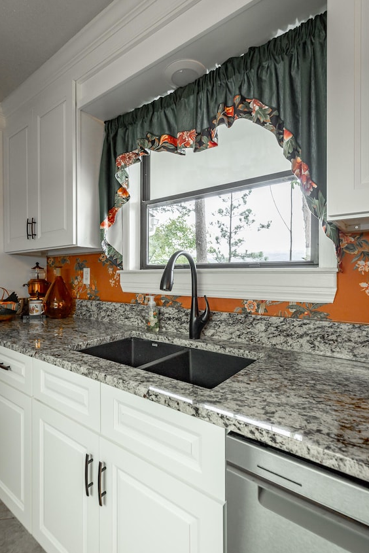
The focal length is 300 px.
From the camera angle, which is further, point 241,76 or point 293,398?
point 241,76

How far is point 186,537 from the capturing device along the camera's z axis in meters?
0.80

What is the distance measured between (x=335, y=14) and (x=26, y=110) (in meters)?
1.97

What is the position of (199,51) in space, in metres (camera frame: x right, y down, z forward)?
(0.06, -0.96, 1.31)

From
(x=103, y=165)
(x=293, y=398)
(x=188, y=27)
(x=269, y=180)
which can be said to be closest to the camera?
(x=293, y=398)

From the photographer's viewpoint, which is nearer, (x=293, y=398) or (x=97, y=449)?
(x=293, y=398)

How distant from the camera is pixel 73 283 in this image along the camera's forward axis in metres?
2.29

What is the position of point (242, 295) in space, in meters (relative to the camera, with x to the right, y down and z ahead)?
(0.27, 0.09, 1.42)

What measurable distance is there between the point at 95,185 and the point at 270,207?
3.51 ft

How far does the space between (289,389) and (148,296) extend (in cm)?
109

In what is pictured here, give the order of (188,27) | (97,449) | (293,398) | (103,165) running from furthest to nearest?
(103,165), (188,27), (97,449), (293,398)

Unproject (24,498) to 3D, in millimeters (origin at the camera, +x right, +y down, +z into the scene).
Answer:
(-729, 1010, 1351)

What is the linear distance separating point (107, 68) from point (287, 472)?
1.83m

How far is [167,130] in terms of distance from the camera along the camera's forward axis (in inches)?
62.7

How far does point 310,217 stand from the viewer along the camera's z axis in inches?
53.8

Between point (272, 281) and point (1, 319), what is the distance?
5.76 feet

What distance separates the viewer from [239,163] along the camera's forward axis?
1596 millimetres

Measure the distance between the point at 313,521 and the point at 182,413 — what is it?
1.15 ft

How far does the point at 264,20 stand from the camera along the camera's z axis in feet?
3.81

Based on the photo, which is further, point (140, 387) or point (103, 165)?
point (103, 165)

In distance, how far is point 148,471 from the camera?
2.92 feet

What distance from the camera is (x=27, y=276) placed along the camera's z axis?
2502 mm

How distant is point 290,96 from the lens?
3.89ft
